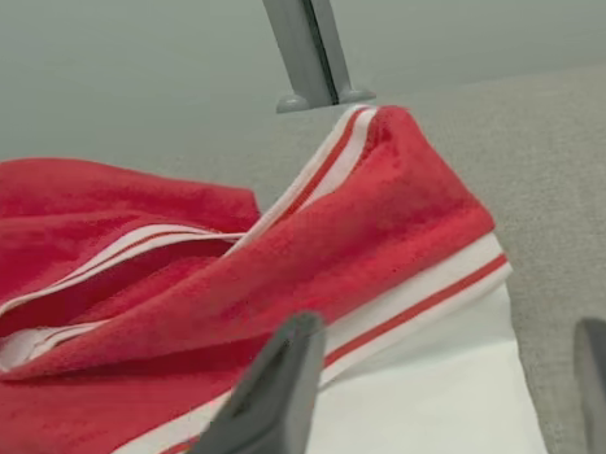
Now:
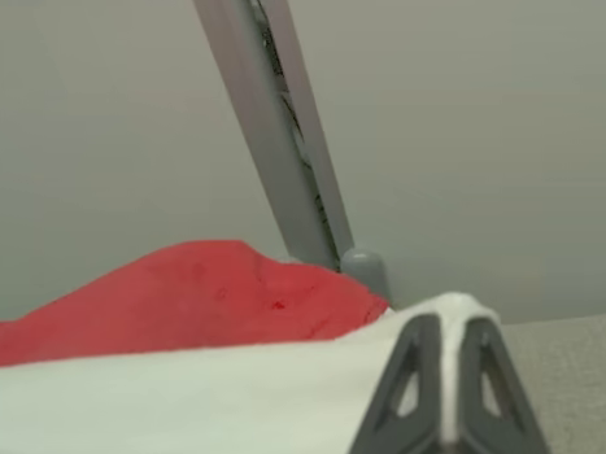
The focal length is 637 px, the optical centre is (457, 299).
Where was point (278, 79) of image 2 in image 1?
out of view
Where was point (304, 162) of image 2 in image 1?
[306, 8]
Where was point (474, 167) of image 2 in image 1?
[450, 5]
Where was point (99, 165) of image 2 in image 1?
[131, 11]
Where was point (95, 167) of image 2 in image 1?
[128, 14]
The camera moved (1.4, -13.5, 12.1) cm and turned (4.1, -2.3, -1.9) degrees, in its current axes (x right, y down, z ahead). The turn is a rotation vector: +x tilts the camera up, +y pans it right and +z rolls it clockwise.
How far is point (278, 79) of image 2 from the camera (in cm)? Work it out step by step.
In image 1: out of view, so can't triangulate
Estimated depth ≈ 49.5 cm
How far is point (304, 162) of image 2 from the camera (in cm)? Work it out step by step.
In image 1: (306, 8)
Lens distortion: small
Corrected for the turn = (306, 8) rotated by (-4.1, 2.3, 1.9) degrees = (345, 59)
Shift in y = 59 − 162 = -103 px
Pixels from centre = 59 − 299 = -240 px
Depth = (focal length × move down − pixels from centre × move ahead) ÷ shift = (637 × (-13.5) − (-240) × 12.1) ÷ (-103) = (-8599.5 − (-2904)) ÷ (-103) = -5695.5 ÷ (-103) = 55.3 cm
